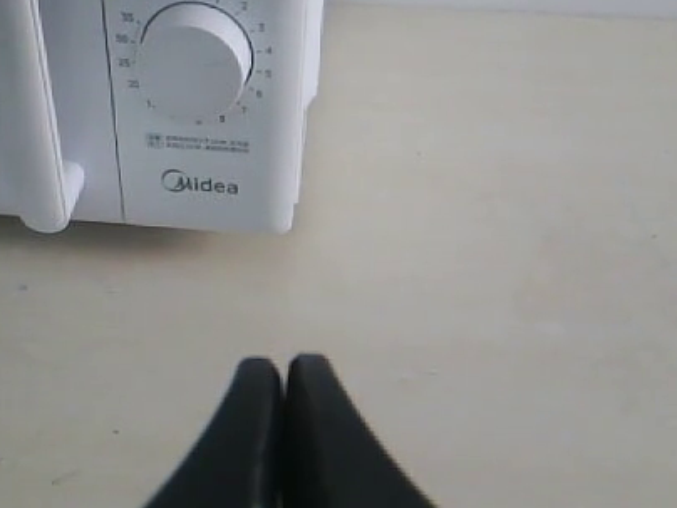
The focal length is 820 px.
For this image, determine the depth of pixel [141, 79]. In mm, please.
About 323 millimetres from the camera.

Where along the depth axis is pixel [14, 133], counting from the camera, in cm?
32.8 centimetres or so.

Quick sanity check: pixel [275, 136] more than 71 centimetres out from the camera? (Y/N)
N.

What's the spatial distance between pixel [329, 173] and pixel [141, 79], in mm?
~166 millimetres

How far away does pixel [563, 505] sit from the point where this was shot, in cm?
Around 31.4 centimetres.

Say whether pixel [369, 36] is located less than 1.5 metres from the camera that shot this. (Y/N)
Y.

